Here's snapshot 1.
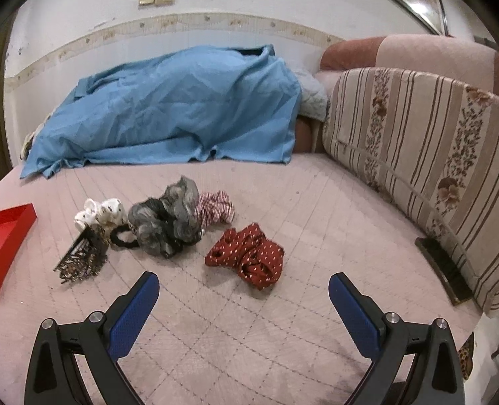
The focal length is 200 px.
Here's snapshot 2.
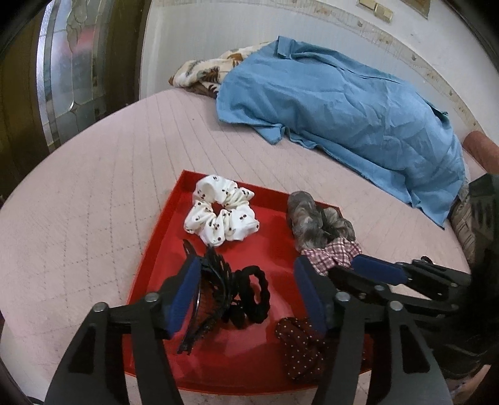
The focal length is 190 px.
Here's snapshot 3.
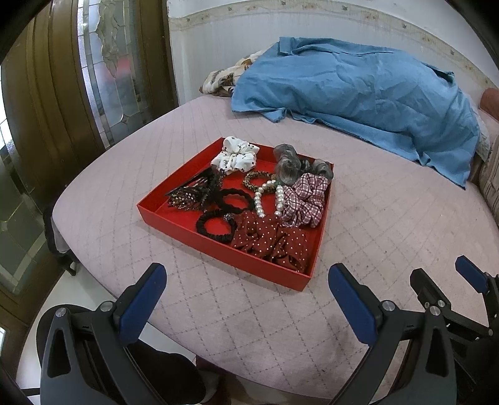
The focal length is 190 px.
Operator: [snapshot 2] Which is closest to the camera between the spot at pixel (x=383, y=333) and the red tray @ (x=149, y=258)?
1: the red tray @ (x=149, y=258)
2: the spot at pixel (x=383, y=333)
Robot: 2
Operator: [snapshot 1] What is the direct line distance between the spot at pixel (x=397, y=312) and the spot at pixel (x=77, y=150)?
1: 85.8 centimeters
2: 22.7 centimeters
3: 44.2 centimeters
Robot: 1
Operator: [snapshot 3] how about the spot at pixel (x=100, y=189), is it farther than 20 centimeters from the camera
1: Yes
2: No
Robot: 1
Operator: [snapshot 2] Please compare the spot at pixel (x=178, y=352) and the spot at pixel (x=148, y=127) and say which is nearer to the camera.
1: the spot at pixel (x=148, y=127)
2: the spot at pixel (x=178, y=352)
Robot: 2
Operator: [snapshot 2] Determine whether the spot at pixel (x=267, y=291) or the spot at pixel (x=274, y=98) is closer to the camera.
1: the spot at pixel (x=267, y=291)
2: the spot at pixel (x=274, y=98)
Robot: 1
